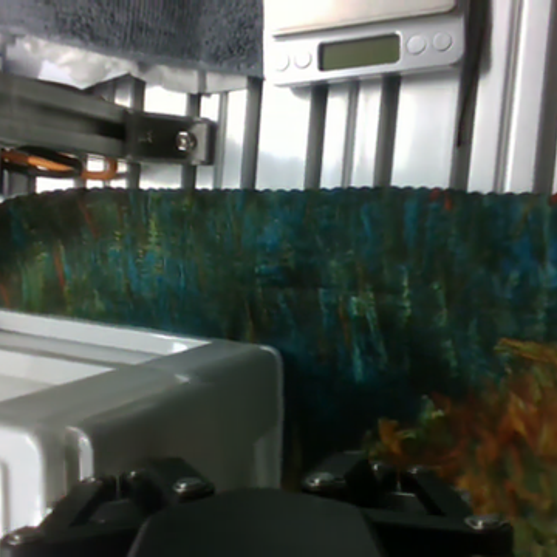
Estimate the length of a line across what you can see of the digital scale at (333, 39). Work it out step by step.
Actual size ~ 10.3 cm
Edges: (265, 43), (464, 43)
Size in the image = 464 - 265 = 199 px
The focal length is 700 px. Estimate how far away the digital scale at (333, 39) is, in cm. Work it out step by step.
Distance from the camera = focal length * actual size / size in the image = 700 * 10.3 / 199 = 36.2 cm
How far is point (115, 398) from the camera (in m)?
0.267
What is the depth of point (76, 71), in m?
0.431
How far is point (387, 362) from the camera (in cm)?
37.3
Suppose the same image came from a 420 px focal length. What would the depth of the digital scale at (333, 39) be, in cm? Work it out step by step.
Distance from the camera = focal length * actual size / size in the image = 420 * 10.3 / 199 = 21.7 cm
